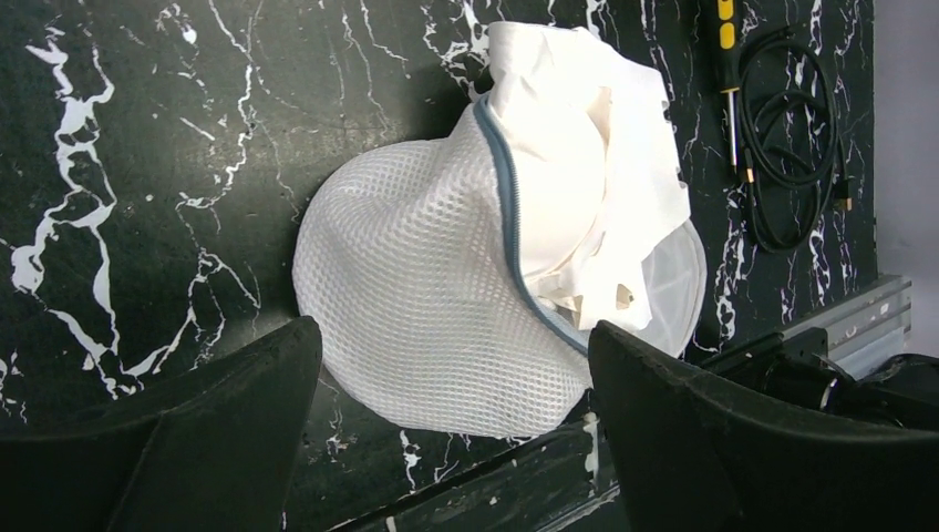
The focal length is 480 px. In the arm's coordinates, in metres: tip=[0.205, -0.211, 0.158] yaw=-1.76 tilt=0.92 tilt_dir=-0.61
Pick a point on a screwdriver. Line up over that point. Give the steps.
Screwdriver: pixel (729, 49)
Where the gripper would land: (383, 302)
Error right in the image ≈ 0.308 m
Error up in the image ≈ 0.182 m
Image right, in the arm's axes = (cos(yaw), sin(yaw)) = (cos(-1.76), sin(-1.76)) = (-0.188, -0.982)
Image up, in the arm's axes = (-sin(yaw), cos(yaw)) = (0.982, -0.188)
Move = error right × image right + error up × image up = 0.308 × (-0.188, -0.982) + 0.182 × (0.982, -0.188) = (0.121, -0.337) m
New position = tip + move = (0.205, -0.211) + (0.121, -0.337) = (0.326, -0.548) m
Length of the move = √(0.121² + (-0.337)²) = 0.358 m
Lined up to begin with (within 0.02 m)? 0.358 ≥ 0.02, so no
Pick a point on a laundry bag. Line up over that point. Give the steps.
Laundry bag: pixel (497, 235)
Where the gripper would land: (383, 302)
Error right in the image ≈ 0.031 m
Error up in the image ≈ 0.029 m
Image right, in the arm's axes = (cos(yaw), sin(yaw)) = (cos(-1.76), sin(-1.76)) = (-0.188, -0.982)
Image up, in the arm's axes = (-sin(yaw), cos(yaw)) = (0.982, -0.188)
Move = error right × image right + error up × image up = 0.031 × (-0.188, -0.982) + 0.029 × (0.982, -0.188) = (0.023, -0.036) m
New position = tip + move = (0.205, -0.211) + (0.023, -0.036) = (0.228, -0.247) m
Length of the move = √(0.023² + (-0.036)²) = 0.043 m
Lined up to begin with (within 0.02 m)? 0.043 ≥ 0.02, so no
